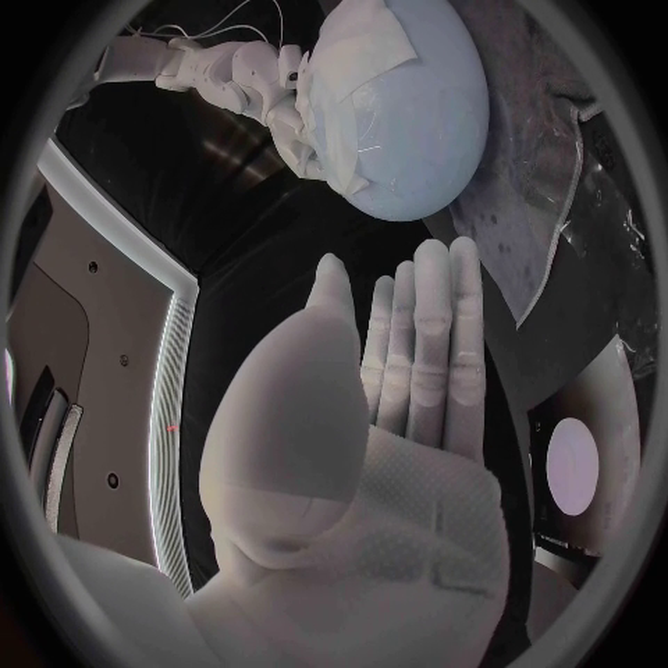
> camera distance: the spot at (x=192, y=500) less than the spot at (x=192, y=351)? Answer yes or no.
yes
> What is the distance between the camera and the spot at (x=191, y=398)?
109.1 cm
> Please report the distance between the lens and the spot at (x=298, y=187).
108.1 cm
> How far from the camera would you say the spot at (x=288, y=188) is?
106.4 cm
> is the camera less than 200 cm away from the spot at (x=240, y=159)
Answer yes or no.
yes
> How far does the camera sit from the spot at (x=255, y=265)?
110.3 cm
